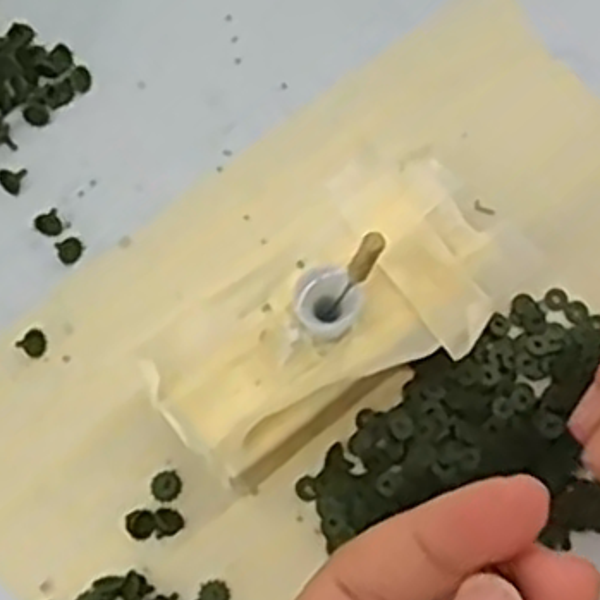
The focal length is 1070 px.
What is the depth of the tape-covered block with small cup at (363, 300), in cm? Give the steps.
Opposite edges: (190, 452), (477, 198)
Physical size: about 9.0 cm
Size in the image = sqrt((477 - 190)^2 + (452 - 198)^2) = 383 px
Depth = focal length * physical size / size in the image = 1070 * 9.0 / 383 = 25.1 cm
